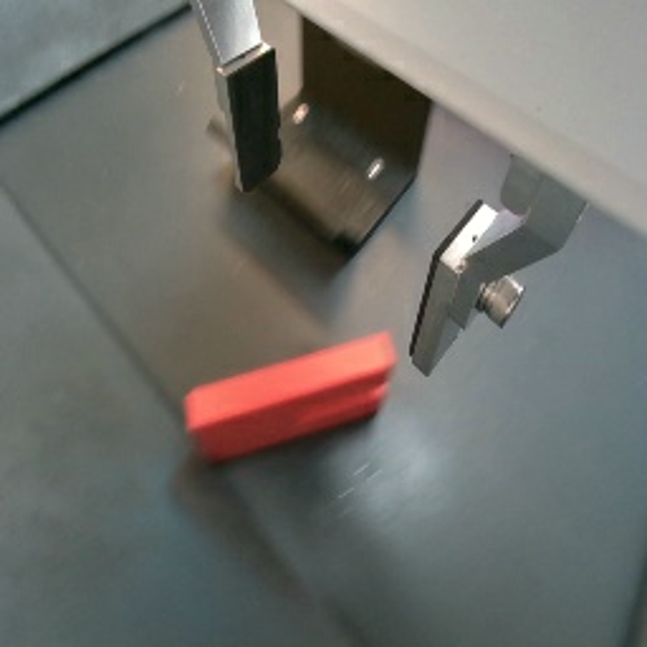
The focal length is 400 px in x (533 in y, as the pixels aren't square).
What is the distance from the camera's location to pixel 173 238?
28.3 cm

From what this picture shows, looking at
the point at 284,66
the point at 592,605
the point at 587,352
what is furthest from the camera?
the point at 284,66

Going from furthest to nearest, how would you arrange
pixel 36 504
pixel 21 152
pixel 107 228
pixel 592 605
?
1. pixel 21 152
2. pixel 107 228
3. pixel 592 605
4. pixel 36 504

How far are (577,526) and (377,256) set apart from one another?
0.165 metres

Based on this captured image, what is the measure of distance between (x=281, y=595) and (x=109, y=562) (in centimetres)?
7.2

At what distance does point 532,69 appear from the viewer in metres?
0.062

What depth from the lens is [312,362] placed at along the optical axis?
0.197 meters

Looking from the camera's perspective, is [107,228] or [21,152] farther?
[21,152]

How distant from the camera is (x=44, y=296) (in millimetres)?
232

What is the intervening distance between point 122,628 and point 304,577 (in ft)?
0.287

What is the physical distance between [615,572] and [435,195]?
0.206 metres

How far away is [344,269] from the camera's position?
27.2cm

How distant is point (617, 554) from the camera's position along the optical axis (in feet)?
0.650

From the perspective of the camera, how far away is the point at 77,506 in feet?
0.504

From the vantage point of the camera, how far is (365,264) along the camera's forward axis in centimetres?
27.4

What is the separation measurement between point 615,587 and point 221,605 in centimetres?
18.9

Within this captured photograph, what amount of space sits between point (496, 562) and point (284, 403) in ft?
0.402

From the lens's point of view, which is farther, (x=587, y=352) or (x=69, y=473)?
(x=587, y=352)

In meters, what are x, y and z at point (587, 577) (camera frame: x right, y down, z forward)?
(0.135, 0.095, 0.194)

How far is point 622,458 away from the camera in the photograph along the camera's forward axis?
21.8 cm

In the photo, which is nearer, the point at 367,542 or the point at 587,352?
the point at 367,542

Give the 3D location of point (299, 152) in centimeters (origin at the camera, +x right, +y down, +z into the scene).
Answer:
(-1.3, -10.1, 31.0)

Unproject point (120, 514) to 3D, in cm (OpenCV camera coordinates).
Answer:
(-8.0, 5.9, 16.1)
